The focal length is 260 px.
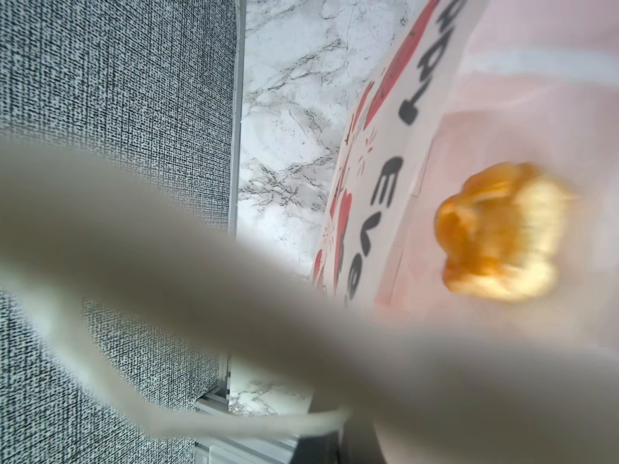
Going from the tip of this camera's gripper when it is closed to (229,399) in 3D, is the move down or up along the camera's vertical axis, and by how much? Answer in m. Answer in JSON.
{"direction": "down", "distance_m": 0.200}

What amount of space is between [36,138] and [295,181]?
26.2cm

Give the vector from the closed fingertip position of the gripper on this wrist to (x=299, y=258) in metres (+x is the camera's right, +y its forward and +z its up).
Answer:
(-0.021, 0.278, 0.016)

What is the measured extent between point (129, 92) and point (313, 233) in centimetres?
27.9

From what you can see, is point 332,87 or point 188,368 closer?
point 332,87

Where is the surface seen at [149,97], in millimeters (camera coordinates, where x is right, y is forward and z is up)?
(-207, 364, 165)

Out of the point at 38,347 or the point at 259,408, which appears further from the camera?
the point at 259,408

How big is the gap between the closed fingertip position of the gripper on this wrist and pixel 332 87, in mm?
345

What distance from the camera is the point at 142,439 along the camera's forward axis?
402 millimetres

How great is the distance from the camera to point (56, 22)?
0.281 meters

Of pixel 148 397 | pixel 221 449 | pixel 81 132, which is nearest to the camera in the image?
pixel 81 132

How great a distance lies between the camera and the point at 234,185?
44.2cm

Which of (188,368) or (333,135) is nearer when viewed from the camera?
(333,135)

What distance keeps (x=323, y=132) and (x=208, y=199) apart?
229 millimetres

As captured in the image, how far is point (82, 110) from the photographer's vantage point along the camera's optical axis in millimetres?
304

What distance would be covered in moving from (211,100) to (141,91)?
0.365 ft

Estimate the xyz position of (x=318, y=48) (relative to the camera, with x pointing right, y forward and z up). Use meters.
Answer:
(0.015, 0.354, 0.231)

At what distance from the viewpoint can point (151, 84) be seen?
36.3 centimetres

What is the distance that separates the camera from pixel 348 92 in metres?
0.338

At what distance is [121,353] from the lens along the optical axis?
1.170ft

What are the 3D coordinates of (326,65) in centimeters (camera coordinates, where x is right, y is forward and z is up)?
(2.5, 35.0, 20.9)

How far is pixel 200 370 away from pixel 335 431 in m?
0.481

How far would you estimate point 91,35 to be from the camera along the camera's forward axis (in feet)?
1.004

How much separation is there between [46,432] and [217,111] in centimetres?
44.3

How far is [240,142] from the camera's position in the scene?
16.15 inches

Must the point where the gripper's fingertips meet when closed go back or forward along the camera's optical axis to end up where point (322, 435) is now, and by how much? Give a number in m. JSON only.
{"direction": "back", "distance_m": 0.030}

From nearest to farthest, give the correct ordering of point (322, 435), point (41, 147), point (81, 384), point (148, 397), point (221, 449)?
1. point (322, 435)
2. point (41, 147)
3. point (81, 384)
4. point (148, 397)
5. point (221, 449)
